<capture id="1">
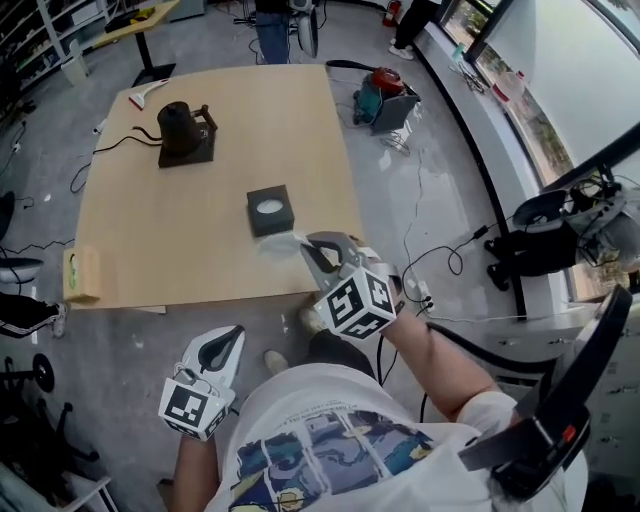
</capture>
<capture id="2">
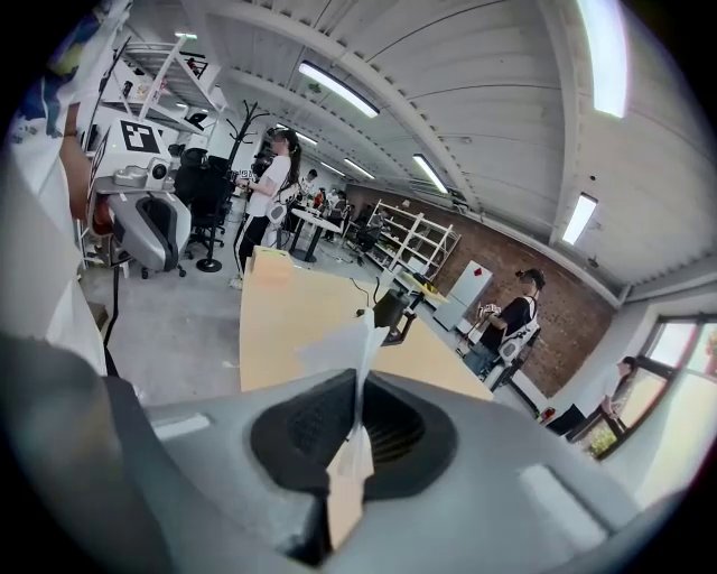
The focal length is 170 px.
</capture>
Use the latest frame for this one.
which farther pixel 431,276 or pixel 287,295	Pixel 431,276
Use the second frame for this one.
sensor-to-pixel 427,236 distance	4.28 m
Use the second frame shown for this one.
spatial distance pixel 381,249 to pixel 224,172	4.08 m
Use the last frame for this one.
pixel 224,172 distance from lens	1.14 m
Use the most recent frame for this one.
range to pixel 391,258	4.60 m
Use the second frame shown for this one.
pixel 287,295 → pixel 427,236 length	4.43 m
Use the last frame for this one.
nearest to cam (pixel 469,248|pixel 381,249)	Pixel 469,248
